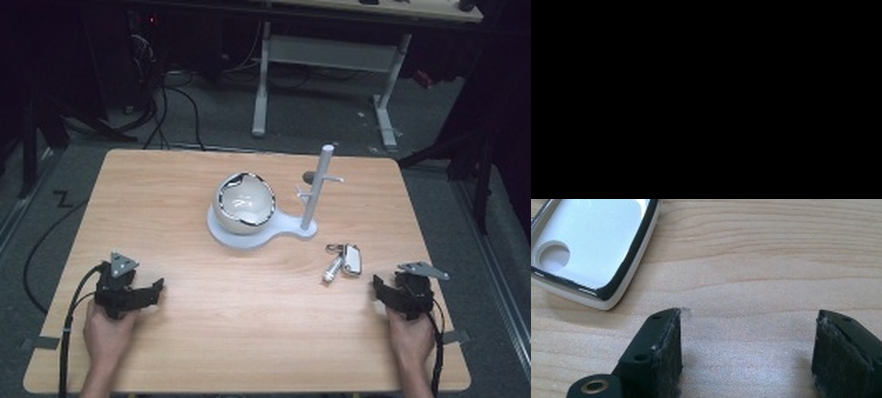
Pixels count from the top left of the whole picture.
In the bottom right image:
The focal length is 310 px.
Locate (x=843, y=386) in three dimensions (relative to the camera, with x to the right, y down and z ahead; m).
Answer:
(0.035, 0.022, 0.074)

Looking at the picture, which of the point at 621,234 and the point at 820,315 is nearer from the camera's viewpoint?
the point at 820,315

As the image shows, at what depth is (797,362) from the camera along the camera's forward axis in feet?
0.358

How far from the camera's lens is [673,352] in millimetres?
84

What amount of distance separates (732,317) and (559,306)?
0.230 feet

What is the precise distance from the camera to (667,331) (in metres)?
0.082

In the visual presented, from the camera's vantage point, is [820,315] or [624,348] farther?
[624,348]

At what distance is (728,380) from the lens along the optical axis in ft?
0.349

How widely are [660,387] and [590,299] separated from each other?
60mm

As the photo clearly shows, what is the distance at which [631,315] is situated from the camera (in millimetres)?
122

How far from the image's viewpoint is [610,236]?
0.407ft

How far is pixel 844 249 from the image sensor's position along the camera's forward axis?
139 millimetres

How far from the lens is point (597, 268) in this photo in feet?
0.388

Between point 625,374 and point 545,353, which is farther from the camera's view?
point 545,353

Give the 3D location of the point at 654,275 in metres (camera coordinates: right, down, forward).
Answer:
(-0.022, -0.010, 0.134)

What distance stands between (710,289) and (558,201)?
0.229 feet

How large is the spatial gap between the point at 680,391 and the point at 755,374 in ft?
0.090
